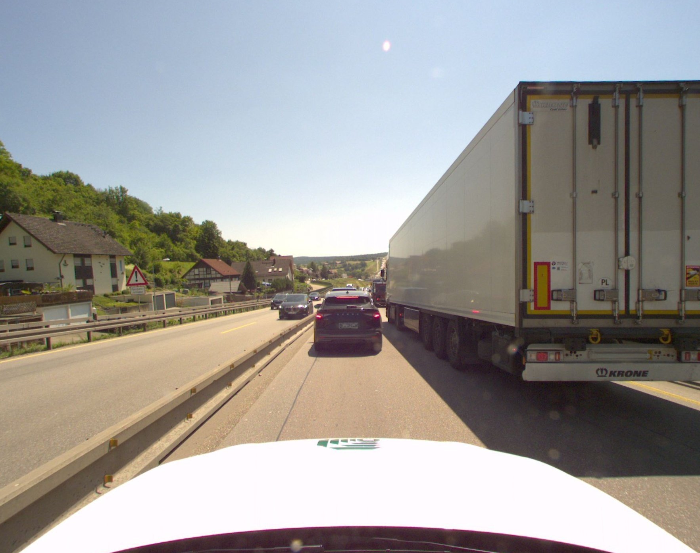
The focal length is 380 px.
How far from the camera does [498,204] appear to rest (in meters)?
5.23

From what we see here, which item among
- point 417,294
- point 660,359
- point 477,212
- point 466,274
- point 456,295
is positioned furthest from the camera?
point 417,294

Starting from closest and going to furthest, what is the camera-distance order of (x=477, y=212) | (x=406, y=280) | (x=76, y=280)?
(x=477, y=212), (x=406, y=280), (x=76, y=280)

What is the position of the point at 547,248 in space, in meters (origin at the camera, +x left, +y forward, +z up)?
(-2.20, 4.33, 0.31)

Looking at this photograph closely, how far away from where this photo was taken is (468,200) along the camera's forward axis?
6.56 meters

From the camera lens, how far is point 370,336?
9.38 m

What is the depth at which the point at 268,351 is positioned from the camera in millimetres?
8779

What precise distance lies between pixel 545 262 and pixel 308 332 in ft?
39.6

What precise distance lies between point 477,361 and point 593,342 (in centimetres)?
177

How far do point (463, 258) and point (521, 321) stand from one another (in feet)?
7.73

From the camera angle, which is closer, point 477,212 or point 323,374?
point 477,212

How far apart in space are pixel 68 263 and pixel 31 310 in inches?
640

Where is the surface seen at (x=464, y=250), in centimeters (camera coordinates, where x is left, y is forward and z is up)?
(-200, 674, 44)

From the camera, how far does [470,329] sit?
6.79 metres

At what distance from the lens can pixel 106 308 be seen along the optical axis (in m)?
45.8

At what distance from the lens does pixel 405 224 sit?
1322 cm

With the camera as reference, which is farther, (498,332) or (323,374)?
(323,374)

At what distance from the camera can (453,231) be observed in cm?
738

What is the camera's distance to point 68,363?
30.5 ft

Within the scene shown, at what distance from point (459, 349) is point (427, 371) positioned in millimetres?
788

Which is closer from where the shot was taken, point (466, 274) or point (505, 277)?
point (505, 277)

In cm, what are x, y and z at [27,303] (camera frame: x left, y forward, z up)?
(2899, 3422, -245)

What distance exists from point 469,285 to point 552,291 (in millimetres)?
2179
